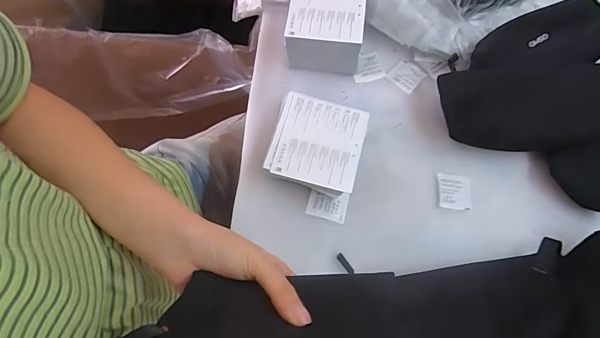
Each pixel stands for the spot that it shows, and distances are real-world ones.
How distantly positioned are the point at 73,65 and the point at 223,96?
1.020 feet

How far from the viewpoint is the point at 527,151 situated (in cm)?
42.1

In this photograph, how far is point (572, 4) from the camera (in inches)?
17.04

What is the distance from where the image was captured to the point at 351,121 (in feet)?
1.36

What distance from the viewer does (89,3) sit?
104.2 centimetres

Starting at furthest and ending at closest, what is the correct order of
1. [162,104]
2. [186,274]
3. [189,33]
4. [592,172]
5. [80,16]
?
1. [80,16]
2. [162,104]
3. [189,33]
4. [592,172]
5. [186,274]

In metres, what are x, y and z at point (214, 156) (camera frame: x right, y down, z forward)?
(-0.118, -0.018, 0.511)

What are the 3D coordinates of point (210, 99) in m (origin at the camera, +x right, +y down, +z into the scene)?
(-0.180, -0.141, 0.743)

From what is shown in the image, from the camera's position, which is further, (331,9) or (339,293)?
(331,9)

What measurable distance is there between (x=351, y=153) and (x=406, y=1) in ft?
0.70

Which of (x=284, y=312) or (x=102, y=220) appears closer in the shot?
(x=284, y=312)

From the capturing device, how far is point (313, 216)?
40.1cm

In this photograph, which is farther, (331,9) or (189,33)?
(189,33)

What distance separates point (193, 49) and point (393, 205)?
0.50m

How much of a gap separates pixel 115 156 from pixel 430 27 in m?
0.38

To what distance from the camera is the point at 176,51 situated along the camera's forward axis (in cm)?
69.8

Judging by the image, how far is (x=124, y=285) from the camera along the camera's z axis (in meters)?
0.31

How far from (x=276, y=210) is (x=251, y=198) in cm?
3.2

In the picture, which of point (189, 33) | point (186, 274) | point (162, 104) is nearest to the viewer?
point (186, 274)

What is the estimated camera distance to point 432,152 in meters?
0.44

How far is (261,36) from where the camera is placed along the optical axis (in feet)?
1.68

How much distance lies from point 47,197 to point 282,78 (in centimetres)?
29.8

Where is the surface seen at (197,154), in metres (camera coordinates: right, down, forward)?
(-0.140, -0.020, 0.505)
